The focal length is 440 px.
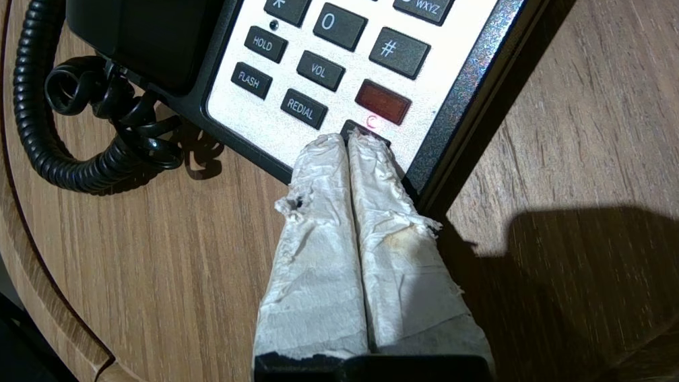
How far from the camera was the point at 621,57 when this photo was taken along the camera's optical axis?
0.130 m

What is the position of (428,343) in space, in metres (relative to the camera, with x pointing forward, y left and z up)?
(0.072, -0.014, -0.025)

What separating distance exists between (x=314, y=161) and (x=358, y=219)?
20 millimetres

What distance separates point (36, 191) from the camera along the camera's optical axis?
0.733ft

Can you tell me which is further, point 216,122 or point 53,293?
point 53,293

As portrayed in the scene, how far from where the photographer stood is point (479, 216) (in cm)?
14.3

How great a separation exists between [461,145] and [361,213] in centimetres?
4.5

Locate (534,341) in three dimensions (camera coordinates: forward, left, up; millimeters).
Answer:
(137, -58, -45)

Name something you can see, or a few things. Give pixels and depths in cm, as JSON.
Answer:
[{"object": "red key", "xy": [382, 100], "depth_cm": 11.9}]

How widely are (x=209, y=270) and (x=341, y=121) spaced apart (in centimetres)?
9.3

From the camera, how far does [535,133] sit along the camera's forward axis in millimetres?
138

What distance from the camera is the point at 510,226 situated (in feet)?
0.459

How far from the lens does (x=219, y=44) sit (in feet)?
0.459

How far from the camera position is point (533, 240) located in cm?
13.8

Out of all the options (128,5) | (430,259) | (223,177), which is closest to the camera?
(430,259)

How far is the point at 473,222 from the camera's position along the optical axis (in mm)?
144

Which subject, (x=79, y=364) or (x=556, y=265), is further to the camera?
(x=79, y=364)

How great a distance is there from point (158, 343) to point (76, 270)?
0.062 metres
